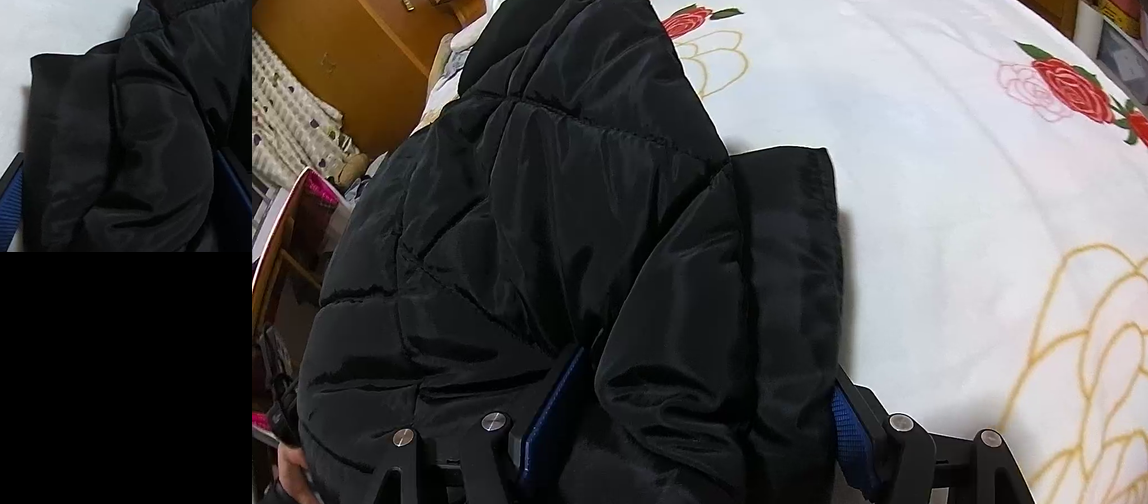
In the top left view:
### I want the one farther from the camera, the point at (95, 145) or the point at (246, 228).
the point at (95, 145)

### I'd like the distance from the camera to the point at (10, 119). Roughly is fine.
around 13 cm

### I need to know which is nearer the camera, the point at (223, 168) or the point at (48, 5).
the point at (223, 168)

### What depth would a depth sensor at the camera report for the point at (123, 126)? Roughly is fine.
around 10 cm

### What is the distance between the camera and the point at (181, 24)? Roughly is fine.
around 11 cm

